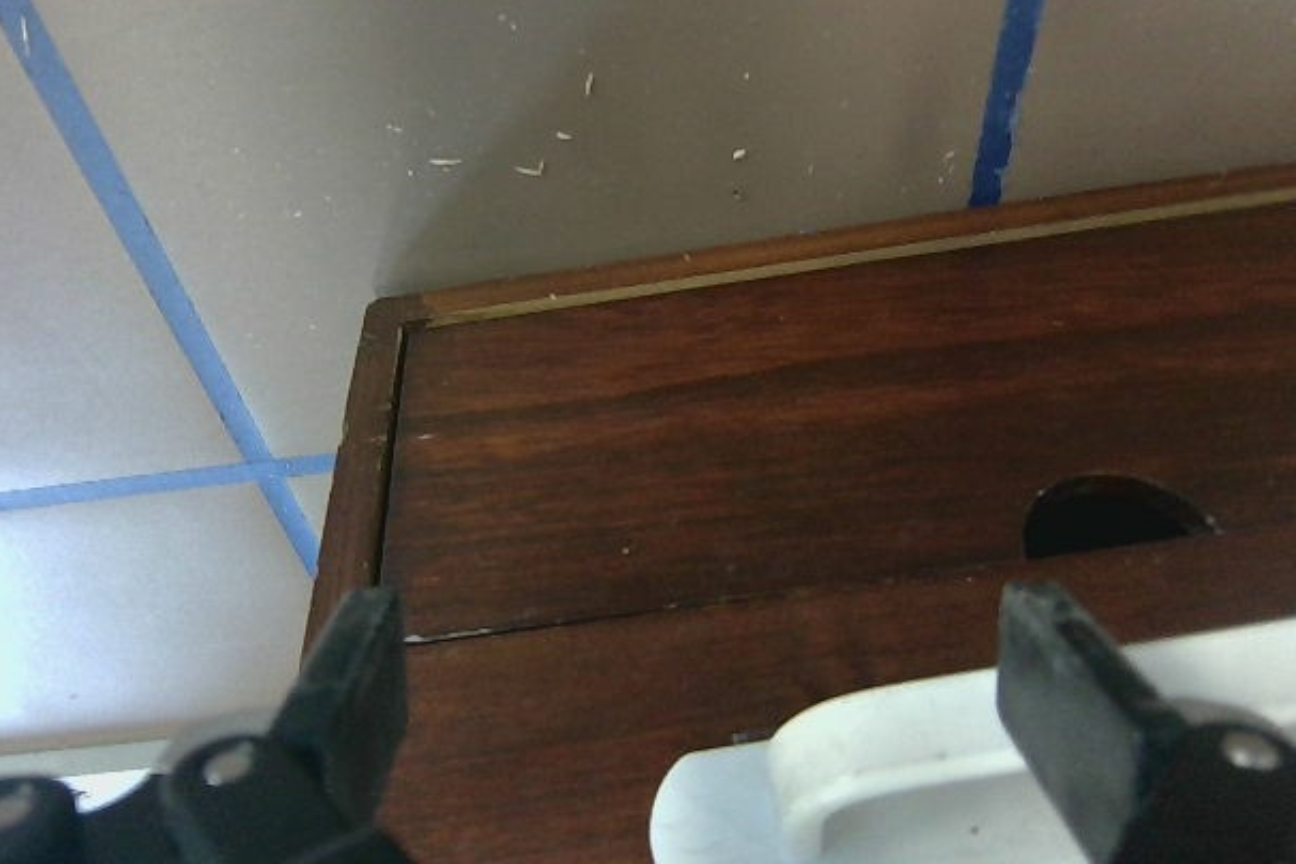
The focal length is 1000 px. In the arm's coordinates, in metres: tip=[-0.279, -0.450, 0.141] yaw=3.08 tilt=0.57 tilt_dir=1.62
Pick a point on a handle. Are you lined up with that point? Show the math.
Handle: pixel (957, 770)
Spot straight below the gripper: (639, 117)
Error right in the picture ~ 0.042 m
Error up in the picture ~ -0.031 m
Picture right, in the arm's axes = (cos(yaw), sin(yaw)) = (cos(3.08), sin(3.08)) = (-0.998, 0.062)
Picture up, in the arm's axes = (-sin(yaw), cos(yaw)) = (-0.062, -0.998)
Move = error right * picture right + error up * picture up = 0.042 * (-0.998, 0.062) + (-0.031) * (-0.062, -0.998) = (-0.040, 0.034) m
Goal = tip + move = (-0.279, -0.450) + (-0.040, 0.034) = (-0.319, -0.416) m
Distance to move = sqrt((-0.040)**2 + 0.034**2) = 0.052 m
Lined up (within 0.02 m)? 0.052 >= 0.02, so no
